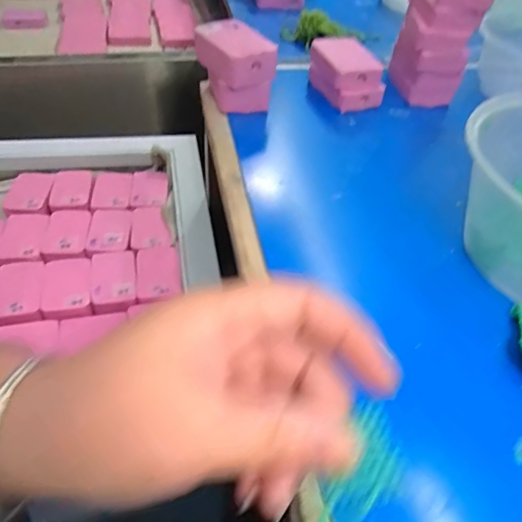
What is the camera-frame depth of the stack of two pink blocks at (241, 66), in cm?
43.5
